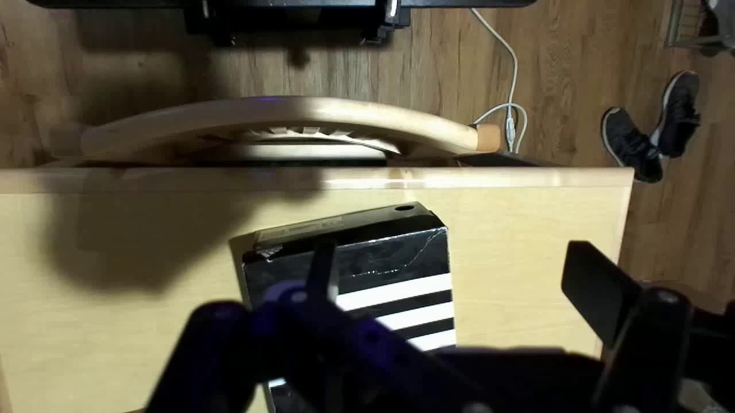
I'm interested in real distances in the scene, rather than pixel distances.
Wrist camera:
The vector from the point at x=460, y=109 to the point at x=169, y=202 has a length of 102cm.
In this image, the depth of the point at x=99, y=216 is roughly 52cm.
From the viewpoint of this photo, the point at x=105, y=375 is 57cm away.
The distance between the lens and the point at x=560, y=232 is 64cm.
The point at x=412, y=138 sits 47cm from the camera.
